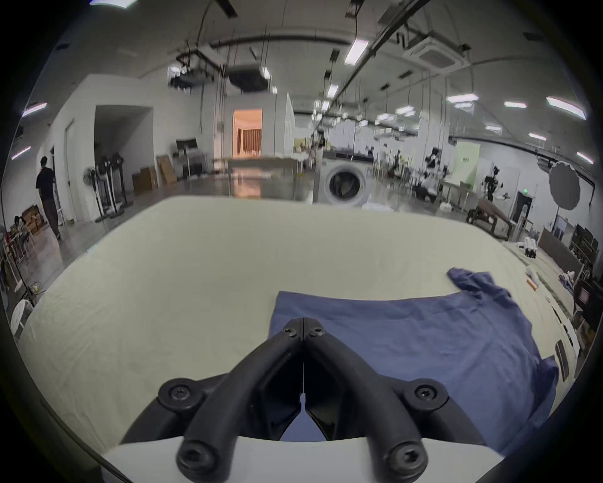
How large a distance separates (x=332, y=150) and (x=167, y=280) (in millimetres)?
1850

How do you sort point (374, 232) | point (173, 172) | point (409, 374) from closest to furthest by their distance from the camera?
point (409, 374) → point (374, 232) → point (173, 172)

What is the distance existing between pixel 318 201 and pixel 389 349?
1.86 m

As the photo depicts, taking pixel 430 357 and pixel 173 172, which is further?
pixel 173 172

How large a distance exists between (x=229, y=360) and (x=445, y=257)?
25.05 inches

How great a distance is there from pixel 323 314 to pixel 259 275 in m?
0.15

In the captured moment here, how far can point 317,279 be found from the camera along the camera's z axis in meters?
0.35

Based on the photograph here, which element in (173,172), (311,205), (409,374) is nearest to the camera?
(409,374)

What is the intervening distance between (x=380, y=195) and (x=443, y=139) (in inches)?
186.78

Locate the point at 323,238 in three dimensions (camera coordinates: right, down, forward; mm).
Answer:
(61, -10, 514)

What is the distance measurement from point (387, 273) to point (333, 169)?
1628mm

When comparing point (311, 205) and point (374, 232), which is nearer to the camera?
point (374, 232)

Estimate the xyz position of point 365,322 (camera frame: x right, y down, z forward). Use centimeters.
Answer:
(10.4, 13.1, 26.0)

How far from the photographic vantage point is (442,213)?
333.0 cm

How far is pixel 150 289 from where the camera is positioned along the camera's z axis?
0.27m

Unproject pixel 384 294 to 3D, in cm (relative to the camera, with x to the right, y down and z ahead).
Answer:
(16.5, 10.5, 32.1)

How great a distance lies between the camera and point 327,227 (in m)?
0.58

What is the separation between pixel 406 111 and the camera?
572.6 cm

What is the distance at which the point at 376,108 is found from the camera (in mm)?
6021

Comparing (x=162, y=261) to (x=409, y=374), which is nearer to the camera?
(x=409, y=374)

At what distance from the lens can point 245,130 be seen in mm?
5633

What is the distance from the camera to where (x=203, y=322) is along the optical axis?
234 mm

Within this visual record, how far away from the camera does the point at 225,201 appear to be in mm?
767
